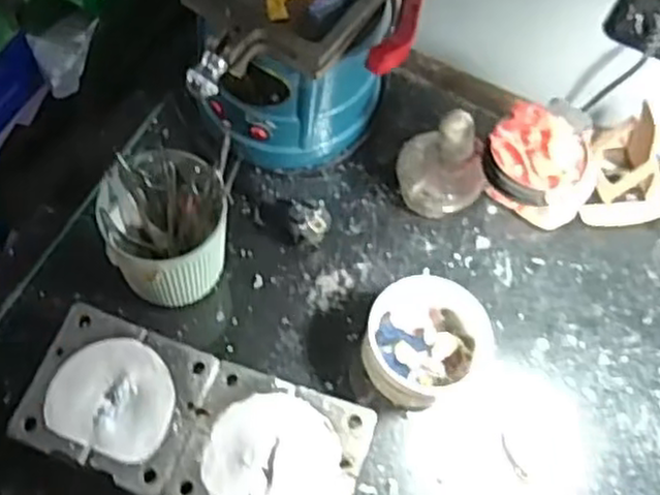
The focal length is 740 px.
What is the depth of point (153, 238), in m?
0.556
